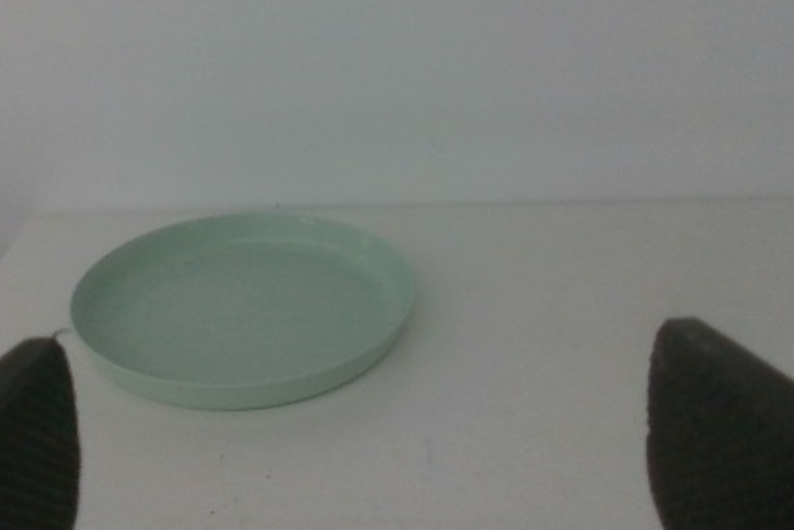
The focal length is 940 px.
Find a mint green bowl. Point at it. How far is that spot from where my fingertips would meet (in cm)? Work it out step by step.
Where the fingertips would meet: pixel (363, 401), depth ~ 11.9 cm
Mint green bowl: pixel (244, 308), depth ~ 53.1 cm
Forward = object depth - fingertip depth = 53.1 - 11.9 = 41.2 cm
Right of the fingertips ~ -5.3 cm
Down from the fingertips ~ 5.5 cm
Total distance = sqrt(forward**2 + right**2 + down**2) = sqrt(41.2**2 + (-5.3)**2 + 5.5**2) = 41.9 cm
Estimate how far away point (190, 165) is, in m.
0.661
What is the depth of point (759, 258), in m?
0.592
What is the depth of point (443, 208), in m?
0.657
